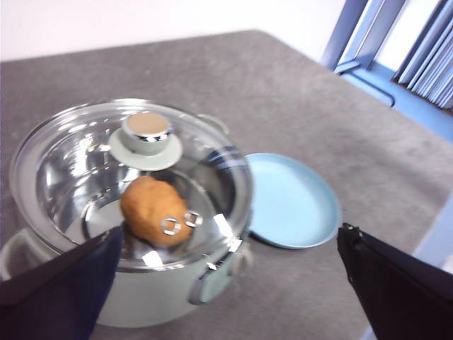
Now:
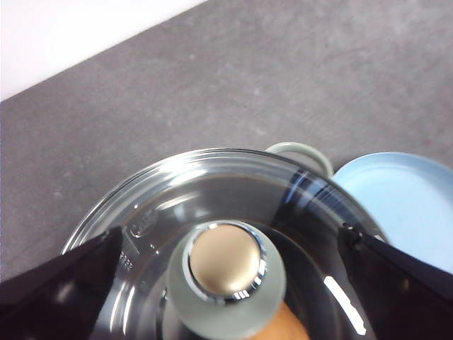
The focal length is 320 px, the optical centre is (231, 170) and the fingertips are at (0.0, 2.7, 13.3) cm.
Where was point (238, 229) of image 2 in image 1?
[158, 117]
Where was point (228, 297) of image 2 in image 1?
[143, 138]
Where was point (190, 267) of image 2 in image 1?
[126, 124]
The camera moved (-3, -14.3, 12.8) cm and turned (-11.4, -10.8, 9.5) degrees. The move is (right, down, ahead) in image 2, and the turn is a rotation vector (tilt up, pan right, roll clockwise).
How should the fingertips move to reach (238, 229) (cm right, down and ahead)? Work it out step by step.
In image 1: (158, 117)
Lens distortion: small
Corrected for the turn = (158, 117) rotated by (11.4, 10.8, -9.5) degrees = (204, 59)
Parallax in y = 59 - 229 = -170 px
Pixels from centre = 59 - 170 = -111 px
Depth = (focal length * move down - pixels from centre * move ahead) / parallax = (320 * (-14.3) - (-111) * 12.8) / (-170) = (-4576 - (-1420.8)) / (-170) = -3155.2 / (-170) = 18.6 cm
Right of the camera = (x - centre x) * depth / focal length = (238 - 231) * 18.6 / 320 = 0.4 cm
Down from the camera = (y - centre y) * depth / focal length = (229 - 170) * 18.6 / 320 = 3.4 cm
From the fingertips = (right, down, depth) - fingertips = (0.4, 3.4, 18.6) - (0.0, 2.7, 13.3) = (0.4, 0.7, 5.3) cm
Between the fingers? no
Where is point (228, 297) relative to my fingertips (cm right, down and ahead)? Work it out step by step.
In image 1: (143, 138)
Lens distortion: small
Corrected for the turn = (143, 138) rotated by (11.4, 10.8, -9.5) degrees = (194, 84)
Parallax in y = 84 - 297 = -213 px
Pixels from centre = 84 - 170 = -86 px
Depth = (focal length * move down - pixels from centre * move ahead) / parallax = (320 * (-14.3) - (-86) * 12.8) / (-213) = (-4576 - (-1100.8)) / (-213) = -3475.2 / (-213) = 16.3 cm
Right of the camera = (x - centre x) * depth / focal length = (228 - 231) * 16.3 / 320 = -0.2 cm
Down from the camera = (y - centre y) * depth / focal length = (297 - 170) * 16.3 / 320 = 6.5 cm
From the fingertips = (right, down, depth) - fingertips = (-0.2, 6.5, 16.3) - (0.0, 2.7, 13.3) = (-0.2, 3.8, 3.0) cm
Between the fingers? no
